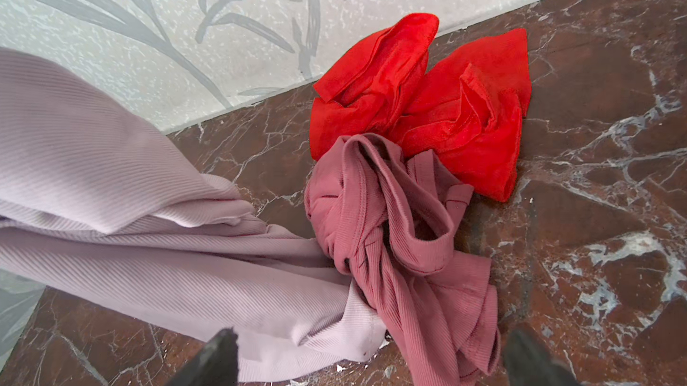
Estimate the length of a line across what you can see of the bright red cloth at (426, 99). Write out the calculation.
Physical size ≈ 22.5 cm
Opposite edges: (320, 80), (522, 117)
Size in pixels = √((522 − 320)² + (117 − 80)²) = 205 px
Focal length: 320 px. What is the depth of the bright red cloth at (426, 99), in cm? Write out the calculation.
Depth = focal length × physical size ÷ size in pixels = 320 × 22.5 ÷ 205 = 35.1 cm
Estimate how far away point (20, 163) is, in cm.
15.1
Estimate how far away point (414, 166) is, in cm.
32.3
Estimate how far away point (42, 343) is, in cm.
53.5
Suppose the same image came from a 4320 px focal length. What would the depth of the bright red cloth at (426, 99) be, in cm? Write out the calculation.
Depth = focal length × physical size ÷ size in pixels = 4320 × 22.5 ÷ 205 = 474.1 cm
